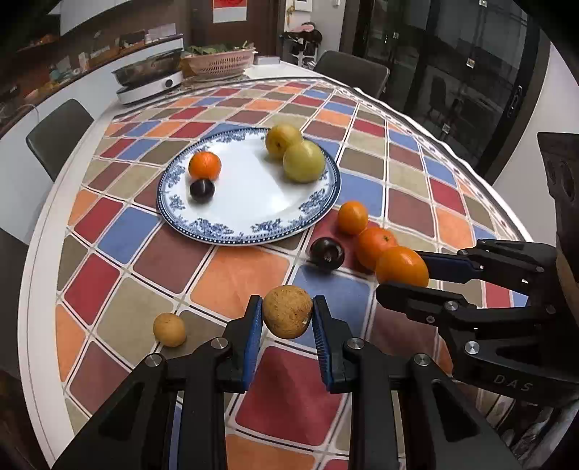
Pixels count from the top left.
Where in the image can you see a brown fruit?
x=287, y=311
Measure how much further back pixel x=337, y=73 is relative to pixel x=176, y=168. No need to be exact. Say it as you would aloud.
forty-one centimetres
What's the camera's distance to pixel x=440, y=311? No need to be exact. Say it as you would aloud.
nine centimetres
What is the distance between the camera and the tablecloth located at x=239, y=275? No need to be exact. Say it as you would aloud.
nineteen centimetres
